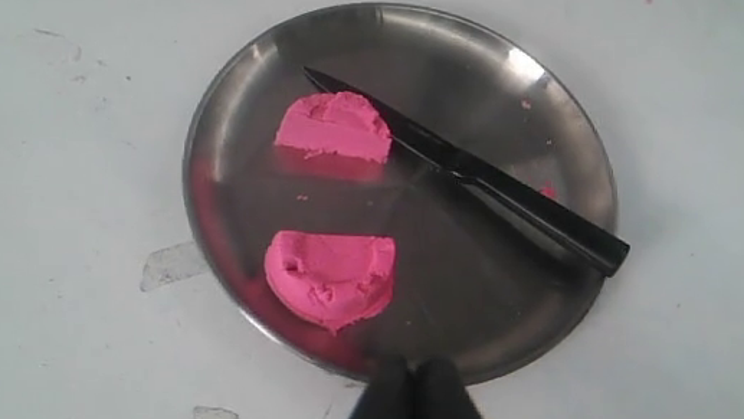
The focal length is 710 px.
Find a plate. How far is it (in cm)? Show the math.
Location: (488, 295)
Opposite edges: (185, 184), (615, 201)
Apparent size = √((615 - 185)² + (201 - 184)²) = 430 px
True size ≈ 26.2 cm
Distance from the camera = focal length × true size / apparent size = 710 × 26.2 / 430 = 43.3 cm
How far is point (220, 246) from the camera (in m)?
0.39
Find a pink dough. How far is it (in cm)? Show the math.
Location: (331, 278)
Opposite edges: (266, 278), (391, 287)
Apparent size = √((391 - 266)² + (287 - 278)²) = 125 px
True size ≈ 6.7 cm
Distance from the camera = focal length × true size / apparent size = 710 × 6.7 / 125 = 38.1 cm
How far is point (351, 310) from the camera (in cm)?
37.3
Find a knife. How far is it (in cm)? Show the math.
Location: (600, 249)
Opposite edges: (329, 74), (620, 263)
Apparent size = √((620 - 329)² + (263 - 74)²) = 347 px
True size ≈ 21.7 cm
Distance from the camera = focal length × true size / apparent size = 710 × 21.7 / 347 = 44.4 cm
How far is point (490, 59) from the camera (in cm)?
48.6
